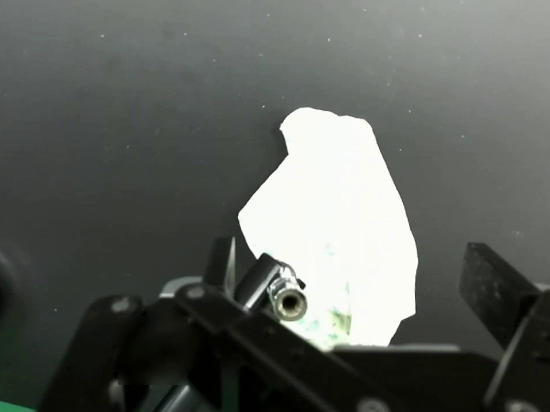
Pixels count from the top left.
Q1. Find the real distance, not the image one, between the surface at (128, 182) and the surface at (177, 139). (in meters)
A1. 0.059 meters.

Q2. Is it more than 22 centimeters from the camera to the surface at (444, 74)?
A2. Yes.

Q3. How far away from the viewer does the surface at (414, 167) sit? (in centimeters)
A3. 35.7 centimeters.

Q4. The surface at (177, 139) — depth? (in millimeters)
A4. 353 millimeters.

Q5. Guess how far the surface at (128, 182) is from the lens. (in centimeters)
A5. 36.5 centimeters.

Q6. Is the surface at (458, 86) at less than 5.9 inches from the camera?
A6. No.

